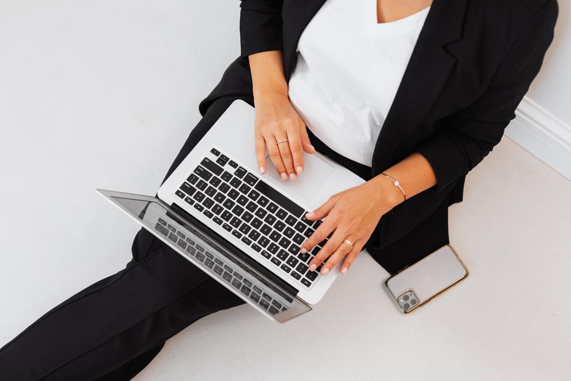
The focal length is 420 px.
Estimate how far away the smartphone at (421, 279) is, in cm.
122.6
